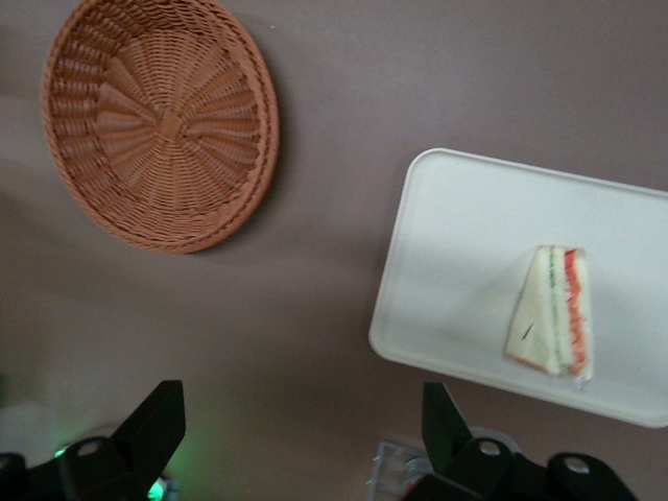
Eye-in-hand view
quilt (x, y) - no quilt visible
the spot at (222, 436) rearward offset from the spot at (409, 70) - 17.1 centimeters
the basket at pixel (159, 122) camera depth - 49.4 centimeters
closer one (the tray at pixel (459, 262), the spot at (71, 264)) - the tray at pixel (459, 262)
